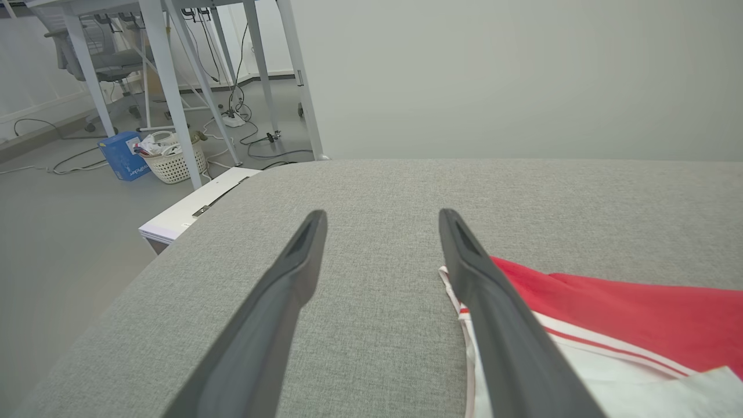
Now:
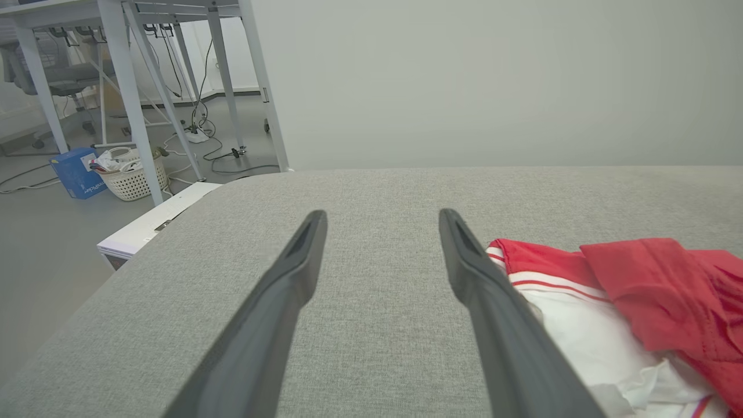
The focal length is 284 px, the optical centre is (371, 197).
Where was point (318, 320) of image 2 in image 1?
[360, 343]
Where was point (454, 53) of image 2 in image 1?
[512, 25]
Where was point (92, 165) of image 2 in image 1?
[136, 148]
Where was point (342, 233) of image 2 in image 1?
[384, 236]
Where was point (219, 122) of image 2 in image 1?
[255, 106]
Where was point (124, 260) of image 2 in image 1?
[164, 245]
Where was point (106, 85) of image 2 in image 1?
[149, 70]
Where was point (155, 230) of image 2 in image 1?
[193, 215]
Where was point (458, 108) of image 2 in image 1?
[513, 90]
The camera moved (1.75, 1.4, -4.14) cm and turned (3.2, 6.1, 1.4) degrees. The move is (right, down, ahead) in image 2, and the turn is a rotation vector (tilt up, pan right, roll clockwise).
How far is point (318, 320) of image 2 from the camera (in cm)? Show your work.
Same point in image 1: (360, 343)
Lens distortion: small
With the camera's turn undone = (360, 343) rotated by (-3.2, -6.1, -1.4) degrees = (333, 366)
Shift in y = 366 - 320 = 46 px
Pixels from centre = 366 - 197 = 169 px
Depth = (focal length × move down - pixels from centre × move ahead) / shift = (284 × 1.4 - 169 × (-4.14)) / 46 = (397.6 - (-699.66)) / 46 = 1097.26 / 46 = 23.9 cm
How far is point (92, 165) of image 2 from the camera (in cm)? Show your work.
Same point in image 1: (136, 148)
Lens distortion: too large to triangulate
Depth ≈ 115.7 cm
